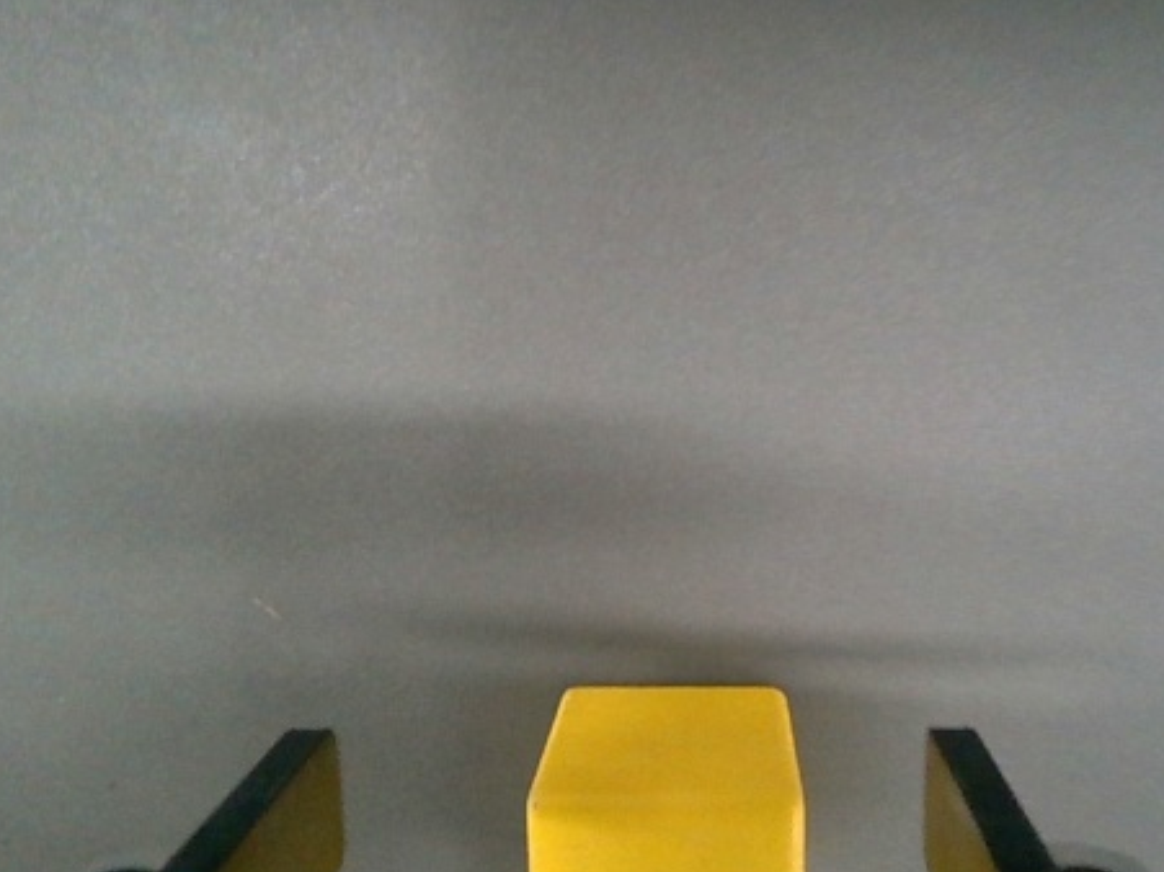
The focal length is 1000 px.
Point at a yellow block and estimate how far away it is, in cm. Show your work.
Position in the image: (667, 788)
Edges: (530, 856), (803, 856)
Size in pixels = 803 − 530 = 273 px
Real size ≈ 4.7 cm
Depth = focal length × real size / size in pixels = 1000 × 4.7 / 273 = 17.2 cm
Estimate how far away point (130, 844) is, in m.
0.229
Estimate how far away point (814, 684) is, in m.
0.223
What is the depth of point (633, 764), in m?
0.183
